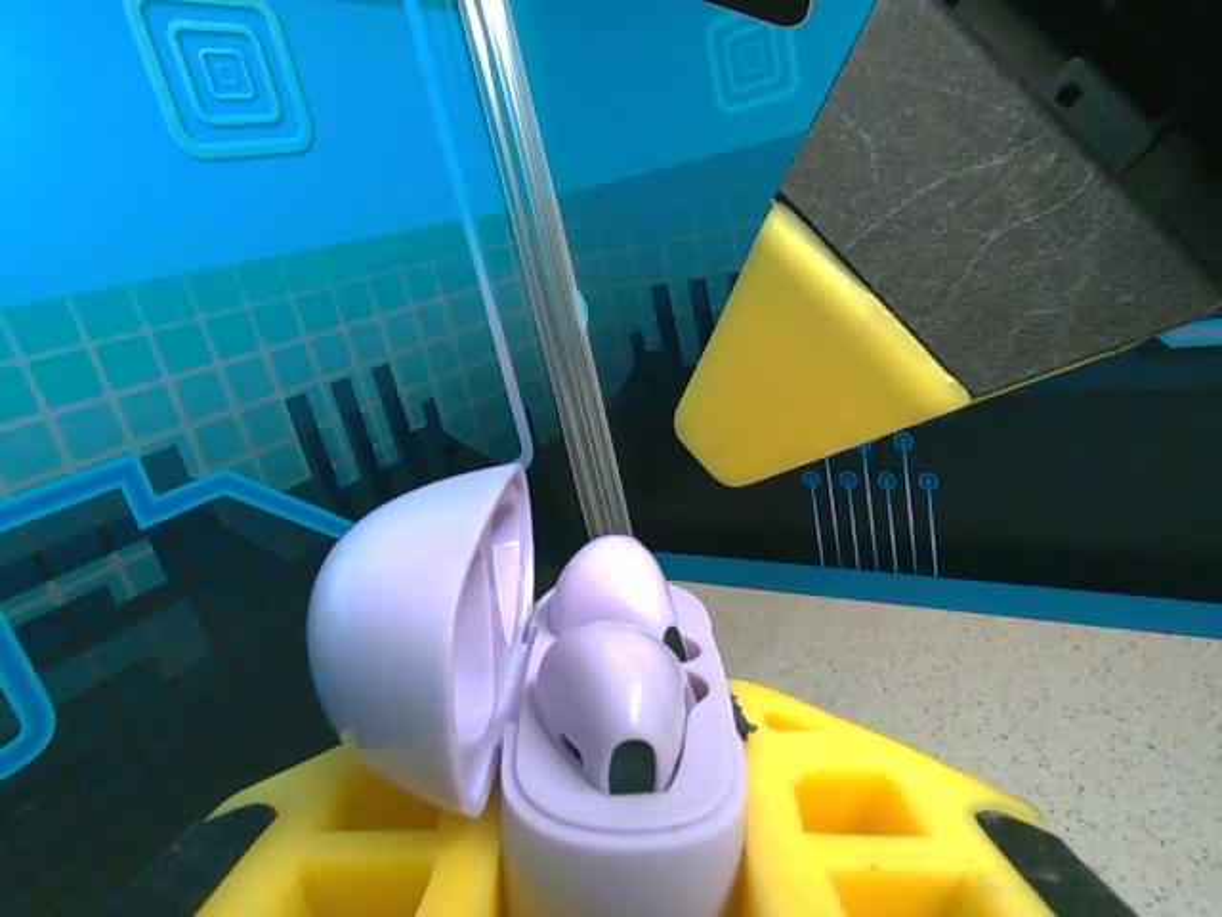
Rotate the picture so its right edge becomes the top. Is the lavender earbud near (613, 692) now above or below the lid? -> above
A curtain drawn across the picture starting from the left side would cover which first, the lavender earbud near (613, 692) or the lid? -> the lid
